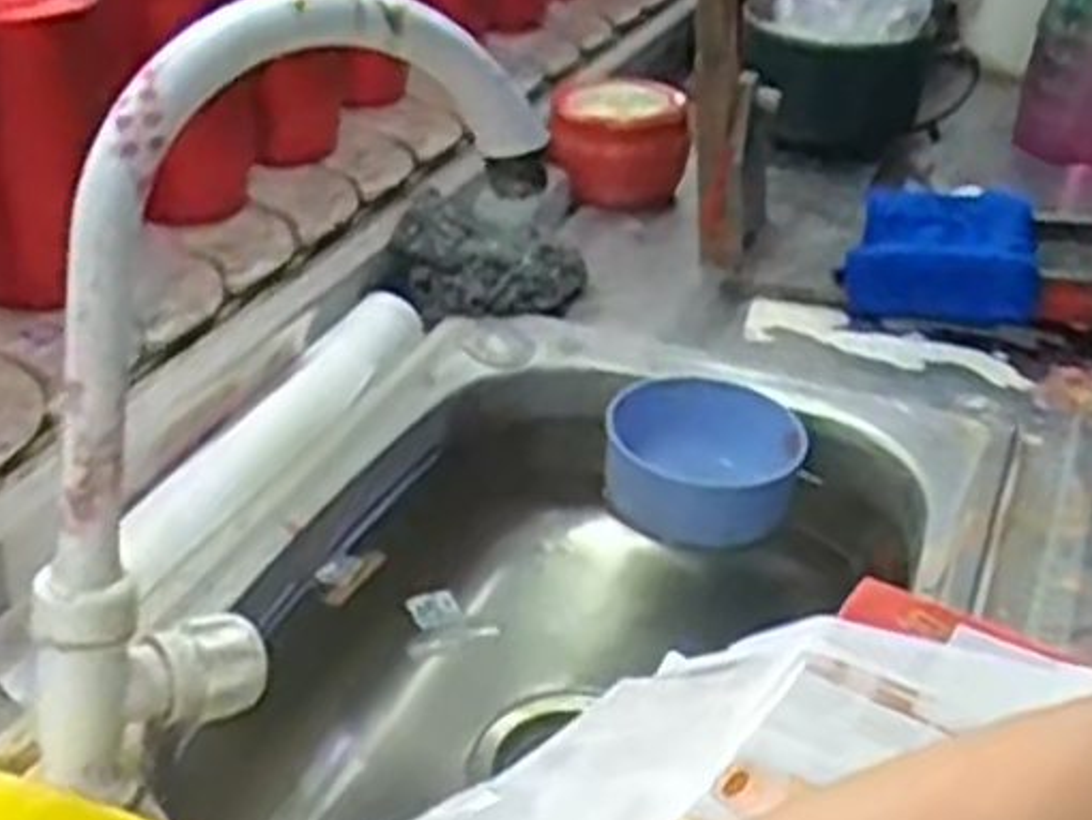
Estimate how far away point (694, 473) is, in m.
0.83
